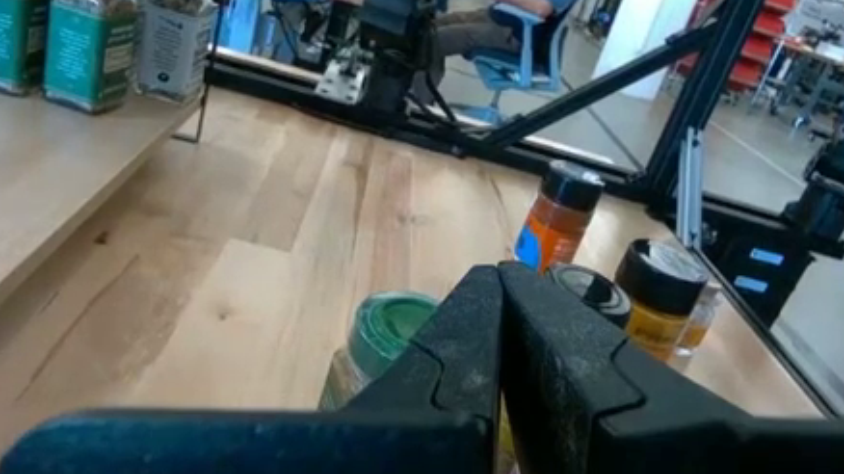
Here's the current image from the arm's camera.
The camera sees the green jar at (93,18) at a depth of 42 centimeters.
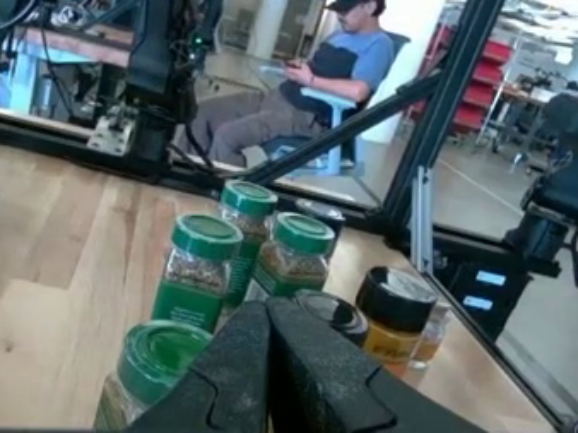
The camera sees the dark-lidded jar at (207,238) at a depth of 35 centimeters.
